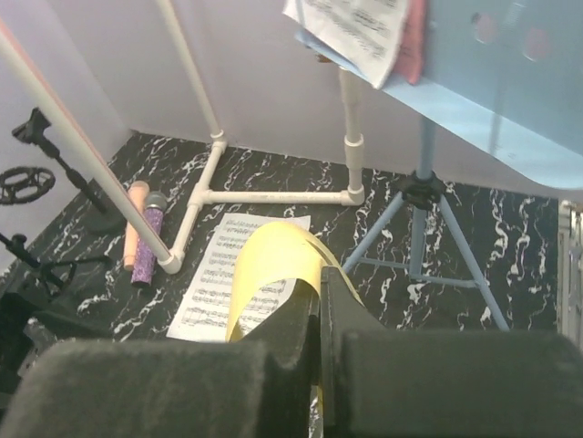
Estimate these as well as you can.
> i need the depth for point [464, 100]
I'd say 12.0 inches.
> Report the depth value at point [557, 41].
8.4 inches from the camera.
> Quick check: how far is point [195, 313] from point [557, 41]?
Straight line: 27.5 inches.
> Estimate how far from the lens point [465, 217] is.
Maybe 30.6 inches.
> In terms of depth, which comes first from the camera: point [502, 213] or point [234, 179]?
The nearer one is point [502, 213].
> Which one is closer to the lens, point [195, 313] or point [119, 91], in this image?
It looks like point [195, 313] is nearer.
